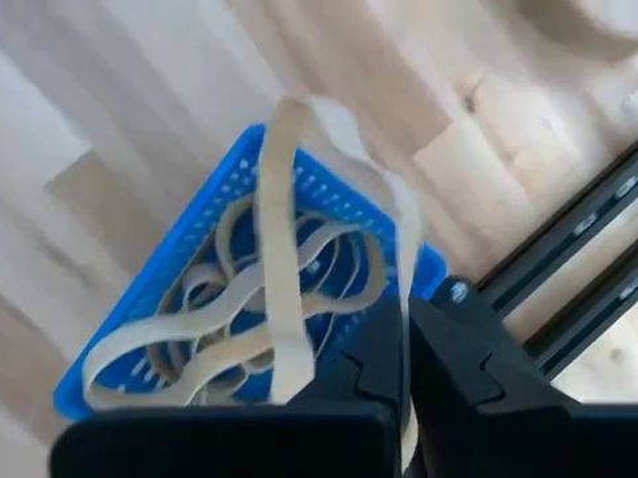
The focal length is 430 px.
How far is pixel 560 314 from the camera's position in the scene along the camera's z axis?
266 millimetres

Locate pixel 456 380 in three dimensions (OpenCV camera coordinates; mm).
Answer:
(21, 21, 63)

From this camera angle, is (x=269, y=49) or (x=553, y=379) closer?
(x=269, y=49)

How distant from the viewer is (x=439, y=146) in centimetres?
25.2

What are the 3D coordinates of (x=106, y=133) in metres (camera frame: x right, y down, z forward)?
(-0.109, -0.055, 0.237)

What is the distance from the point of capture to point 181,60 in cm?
23.4

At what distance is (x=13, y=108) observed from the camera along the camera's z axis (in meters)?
0.23

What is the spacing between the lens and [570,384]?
0.920ft

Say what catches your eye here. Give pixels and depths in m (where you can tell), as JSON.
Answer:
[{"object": "blue basket", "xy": [202, 319], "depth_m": 0.207}, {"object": "tan rubber bands", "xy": [283, 284]}]

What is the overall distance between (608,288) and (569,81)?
5.30 inches

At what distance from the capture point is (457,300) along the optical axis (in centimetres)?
23.9

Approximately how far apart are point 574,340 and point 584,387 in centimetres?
5.3

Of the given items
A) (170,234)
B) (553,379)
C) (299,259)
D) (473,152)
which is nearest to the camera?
(170,234)

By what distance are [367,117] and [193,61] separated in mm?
97

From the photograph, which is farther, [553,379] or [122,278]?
[553,379]

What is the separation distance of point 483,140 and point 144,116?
0.630 feet

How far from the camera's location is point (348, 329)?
0.813 ft

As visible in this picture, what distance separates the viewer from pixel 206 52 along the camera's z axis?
0.23m
